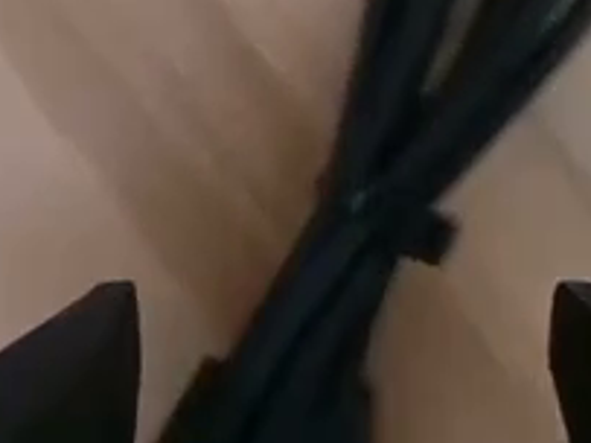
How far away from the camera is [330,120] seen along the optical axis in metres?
0.13

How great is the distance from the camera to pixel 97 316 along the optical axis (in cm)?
9.2

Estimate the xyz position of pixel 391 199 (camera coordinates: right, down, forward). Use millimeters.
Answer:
(12, -3, 122)

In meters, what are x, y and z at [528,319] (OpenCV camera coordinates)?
(0.033, 0.014, 0.135)

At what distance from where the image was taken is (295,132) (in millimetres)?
133

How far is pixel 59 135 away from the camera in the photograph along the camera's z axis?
0.439 ft

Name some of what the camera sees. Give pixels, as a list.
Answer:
- black coiled USB-C cable (429, 179)

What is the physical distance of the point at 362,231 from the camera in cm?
12.3

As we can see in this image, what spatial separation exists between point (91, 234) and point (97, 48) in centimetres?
2.7

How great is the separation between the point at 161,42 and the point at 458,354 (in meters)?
0.06

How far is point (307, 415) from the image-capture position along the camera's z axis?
0.12 meters

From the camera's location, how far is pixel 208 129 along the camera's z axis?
0.13 metres

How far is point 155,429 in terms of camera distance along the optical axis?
13.4 cm

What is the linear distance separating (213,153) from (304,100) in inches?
0.58
